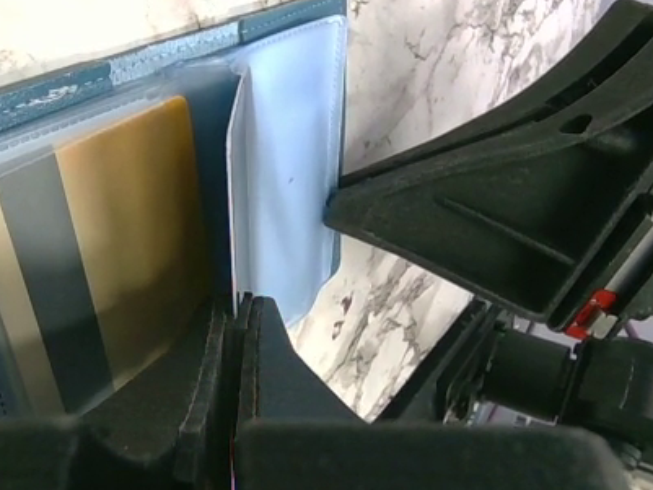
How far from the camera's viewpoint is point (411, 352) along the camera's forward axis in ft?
1.235

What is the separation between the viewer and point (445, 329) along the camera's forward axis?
0.432 m

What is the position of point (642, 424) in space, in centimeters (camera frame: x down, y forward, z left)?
(11.9, 44.4, -20.9)

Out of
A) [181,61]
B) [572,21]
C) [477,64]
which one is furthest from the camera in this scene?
[572,21]

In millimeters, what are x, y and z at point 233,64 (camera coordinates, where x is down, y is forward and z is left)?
(-45, 155, 23)

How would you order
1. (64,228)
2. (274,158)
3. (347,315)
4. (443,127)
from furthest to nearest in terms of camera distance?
(443,127)
(347,315)
(274,158)
(64,228)

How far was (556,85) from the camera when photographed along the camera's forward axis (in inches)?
8.49

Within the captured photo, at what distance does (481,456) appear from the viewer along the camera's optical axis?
0.108 ft

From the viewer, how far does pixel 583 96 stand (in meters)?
0.210

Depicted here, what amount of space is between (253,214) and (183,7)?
0.196 feet

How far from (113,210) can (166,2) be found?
0.159 ft

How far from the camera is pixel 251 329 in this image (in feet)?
0.382

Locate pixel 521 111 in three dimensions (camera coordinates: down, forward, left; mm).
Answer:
(-44, 214, -64)

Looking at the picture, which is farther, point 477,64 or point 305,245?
point 477,64

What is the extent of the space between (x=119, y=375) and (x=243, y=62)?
0.083 metres

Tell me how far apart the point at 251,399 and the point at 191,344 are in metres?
0.025

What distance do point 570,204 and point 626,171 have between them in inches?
0.72

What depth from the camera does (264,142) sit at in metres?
0.175

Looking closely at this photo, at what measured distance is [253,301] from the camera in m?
0.135

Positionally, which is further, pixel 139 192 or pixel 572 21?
pixel 572 21

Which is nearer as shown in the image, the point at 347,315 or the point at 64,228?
the point at 64,228

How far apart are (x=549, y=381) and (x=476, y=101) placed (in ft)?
0.785

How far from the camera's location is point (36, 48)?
0.371 feet
